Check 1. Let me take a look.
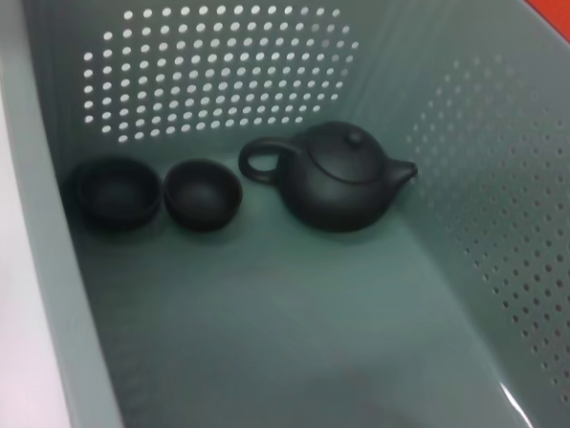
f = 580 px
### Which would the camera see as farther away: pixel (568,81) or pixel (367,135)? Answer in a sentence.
From the camera's viewpoint, the farther of pixel (568,81) and pixel (367,135) is pixel (367,135).

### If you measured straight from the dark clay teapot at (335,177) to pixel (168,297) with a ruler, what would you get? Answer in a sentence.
The estimated distance from pixel (168,297) to the dark clay teapot at (335,177) is 125 mm.

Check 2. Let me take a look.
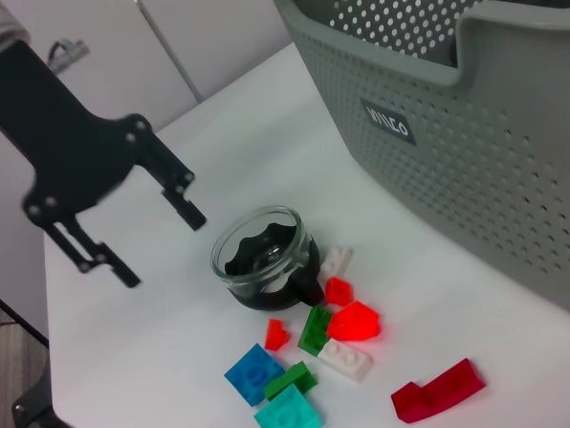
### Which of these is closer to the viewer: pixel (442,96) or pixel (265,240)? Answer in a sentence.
Checking pixel (442,96) against pixel (265,240), the one with less depth is pixel (442,96).

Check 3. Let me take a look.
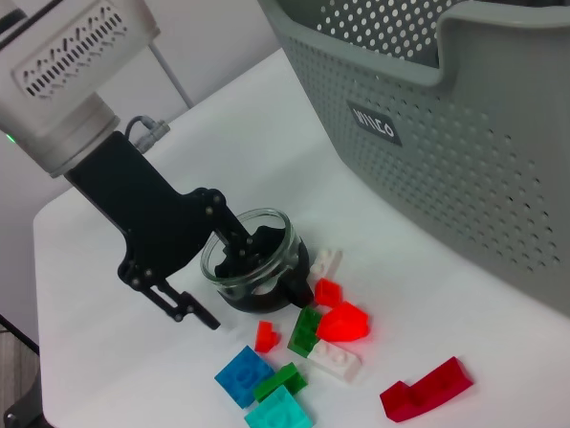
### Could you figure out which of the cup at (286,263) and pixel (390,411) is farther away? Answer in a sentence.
Between the cup at (286,263) and pixel (390,411), the more distant from the lens is the cup at (286,263).

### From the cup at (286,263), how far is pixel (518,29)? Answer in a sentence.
The actual distance between the cup at (286,263) and pixel (518,29) is close to 245 mm.

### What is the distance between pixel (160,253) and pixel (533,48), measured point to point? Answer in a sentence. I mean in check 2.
Pixel (533,48) lies at a distance from pixel (160,253) of about 428 mm.

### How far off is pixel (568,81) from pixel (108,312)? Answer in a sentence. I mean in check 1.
Taking depth into account, pixel (108,312) and pixel (568,81) are 265 mm apart.

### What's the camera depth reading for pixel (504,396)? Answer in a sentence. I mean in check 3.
The distance from the camera to pixel (504,396) is 308 mm.

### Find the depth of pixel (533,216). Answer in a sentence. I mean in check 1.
From the lens, pixel (533,216) is about 319 mm away.

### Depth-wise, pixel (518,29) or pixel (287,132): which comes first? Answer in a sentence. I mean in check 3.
Of pixel (518,29) and pixel (287,132), the camera is closer to pixel (518,29).

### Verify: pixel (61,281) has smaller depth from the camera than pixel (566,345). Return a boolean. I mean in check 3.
false

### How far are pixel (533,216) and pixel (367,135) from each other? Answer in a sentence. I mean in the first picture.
Taking depth into account, pixel (533,216) and pixel (367,135) are 119 mm apart.

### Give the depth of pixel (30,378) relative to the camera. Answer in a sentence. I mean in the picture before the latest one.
The camera depth at pixel (30,378) is 1824 mm.

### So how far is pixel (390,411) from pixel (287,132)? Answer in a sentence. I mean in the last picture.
The 3D distance between pixel (390,411) and pixel (287,132) comes to 366 mm.

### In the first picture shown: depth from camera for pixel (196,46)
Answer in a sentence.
Relative to the camera, pixel (196,46) sits at a depth of 323 mm.

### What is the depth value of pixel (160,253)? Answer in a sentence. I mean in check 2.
The distance between the lens and pixel (160,253) is 566 mm.

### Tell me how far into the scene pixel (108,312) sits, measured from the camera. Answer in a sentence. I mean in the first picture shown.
Relative to the camera, pixel (108,312) sits at a depth of 319 mm.

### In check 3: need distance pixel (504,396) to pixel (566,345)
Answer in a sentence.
A straight line from pixel (504,396) to pixel (566,345) would be 44 mm long.

